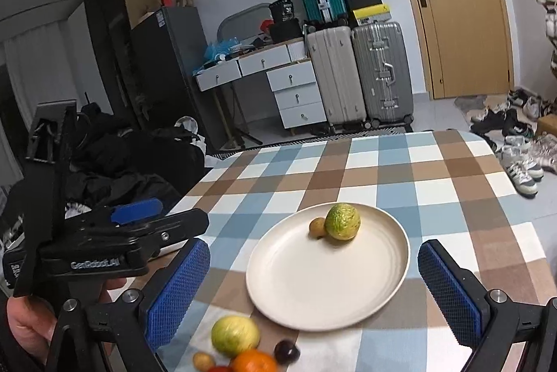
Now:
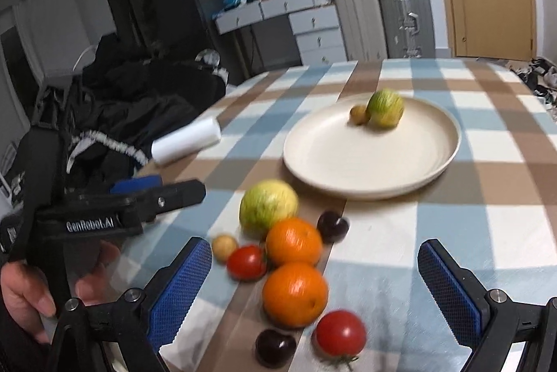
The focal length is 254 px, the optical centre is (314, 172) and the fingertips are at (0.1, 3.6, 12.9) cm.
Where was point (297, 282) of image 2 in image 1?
out of view
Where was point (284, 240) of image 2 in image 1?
[245, 370]
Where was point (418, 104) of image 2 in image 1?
[375, 213]
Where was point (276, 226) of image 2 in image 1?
[239, 356]
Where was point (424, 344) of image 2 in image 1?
out of view
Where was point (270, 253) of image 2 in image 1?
out of view
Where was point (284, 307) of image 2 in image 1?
out of view
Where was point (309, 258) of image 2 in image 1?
out of view
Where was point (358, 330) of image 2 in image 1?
out of view
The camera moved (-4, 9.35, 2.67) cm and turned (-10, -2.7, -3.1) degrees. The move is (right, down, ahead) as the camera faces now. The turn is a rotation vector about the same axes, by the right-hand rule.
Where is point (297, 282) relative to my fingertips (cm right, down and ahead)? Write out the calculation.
In image 1: out of view, so can't triangulate
Depth by eye: about 14.1 cm
Right of the camera: about -1.0 cm
Down from the camera: about 6.6 cm
Offset = (right, down, depth) - fingertips = (-1.0, 6.6, 14.1) - (0.1, 3.6, 12.9) = (-1.1, 3.0, 1.2) cm
Is that point where the fingertips would close? no
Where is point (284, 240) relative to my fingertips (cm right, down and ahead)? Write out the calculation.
In image 1: (245, 370)
Lens distortion: too large to triangulate
Depth by eye: about 17.1 cm
Right of the camera: about -2.1 cm
Down from the camera: about 4.8 cm
Offset = (right, down, depth) - fingertips = (-2.1, 4.8, 17.1) - (0.1, 3.6, 12.9) = (-2.2, 1.2, 4.2) cm
Is that point where the fingertips would close? no
